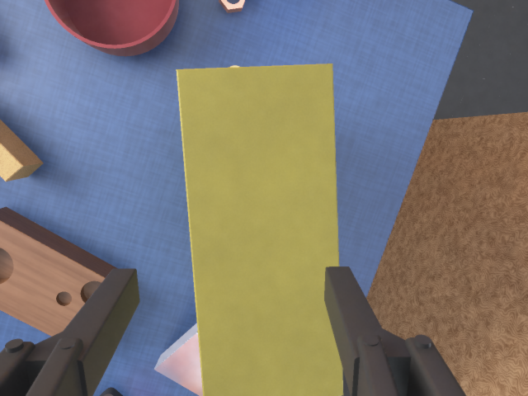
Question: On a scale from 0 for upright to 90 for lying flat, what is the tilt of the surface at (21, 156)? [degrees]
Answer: 0°

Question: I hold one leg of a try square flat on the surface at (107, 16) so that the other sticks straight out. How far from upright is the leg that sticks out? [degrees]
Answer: 0°

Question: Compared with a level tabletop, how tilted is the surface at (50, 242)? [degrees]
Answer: 89°

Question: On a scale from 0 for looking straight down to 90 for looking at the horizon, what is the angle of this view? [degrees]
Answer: 11°

